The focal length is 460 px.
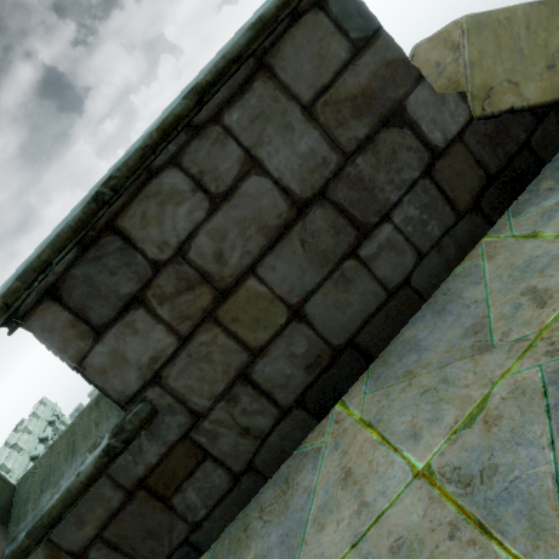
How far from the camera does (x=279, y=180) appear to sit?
7.58ft

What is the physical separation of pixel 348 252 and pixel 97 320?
4.29 ft

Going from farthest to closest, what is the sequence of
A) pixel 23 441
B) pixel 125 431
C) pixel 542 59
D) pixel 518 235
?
pixel 23 441 > pixel 542 59 > pixel 518 235 > pixel 125 431

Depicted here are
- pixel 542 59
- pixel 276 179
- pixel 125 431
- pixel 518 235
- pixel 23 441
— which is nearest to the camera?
pixel 125 431

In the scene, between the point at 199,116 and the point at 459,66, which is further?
the point at 459,66

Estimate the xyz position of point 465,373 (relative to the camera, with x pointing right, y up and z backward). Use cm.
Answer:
(75, -40, -200)

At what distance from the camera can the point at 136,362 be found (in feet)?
7.02

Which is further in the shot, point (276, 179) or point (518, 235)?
point (518, 235)

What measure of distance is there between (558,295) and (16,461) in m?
34.2

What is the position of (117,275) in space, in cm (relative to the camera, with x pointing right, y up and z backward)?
(-77, 2, -209)

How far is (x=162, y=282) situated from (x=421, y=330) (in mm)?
1334

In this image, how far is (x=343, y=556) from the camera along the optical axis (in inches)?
67.3

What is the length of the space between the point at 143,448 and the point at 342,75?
2.09 meters

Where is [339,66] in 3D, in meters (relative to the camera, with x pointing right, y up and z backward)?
(0.27, 1.04, -2.37)

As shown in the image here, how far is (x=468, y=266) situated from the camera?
102 inches

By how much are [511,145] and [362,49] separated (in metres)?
0.98

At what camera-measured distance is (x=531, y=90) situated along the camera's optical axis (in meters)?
2.67

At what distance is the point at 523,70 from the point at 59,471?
323cm

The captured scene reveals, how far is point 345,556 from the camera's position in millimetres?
1706

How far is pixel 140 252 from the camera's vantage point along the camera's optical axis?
6.94 feet

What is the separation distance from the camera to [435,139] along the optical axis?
256cm

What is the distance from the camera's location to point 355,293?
2478 mm
